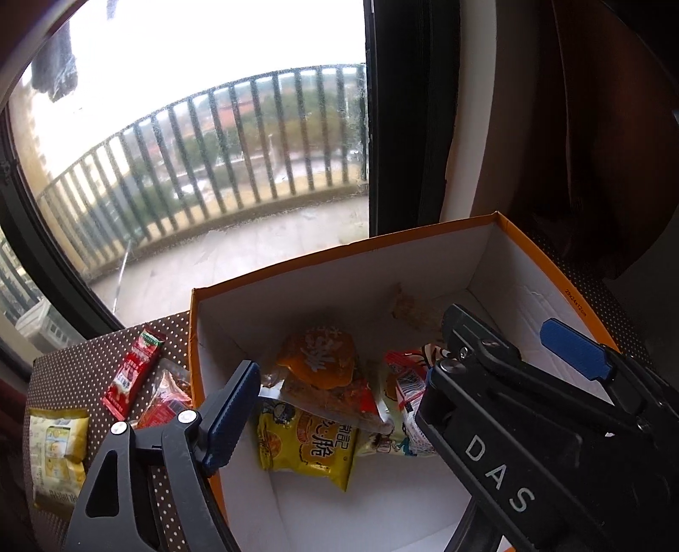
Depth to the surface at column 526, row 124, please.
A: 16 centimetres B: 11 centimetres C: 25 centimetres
C

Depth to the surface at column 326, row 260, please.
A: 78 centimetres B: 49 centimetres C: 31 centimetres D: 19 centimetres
D

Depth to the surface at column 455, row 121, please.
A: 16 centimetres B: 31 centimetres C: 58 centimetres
B

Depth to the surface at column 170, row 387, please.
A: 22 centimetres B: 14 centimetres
A

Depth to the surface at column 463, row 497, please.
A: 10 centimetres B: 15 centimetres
B

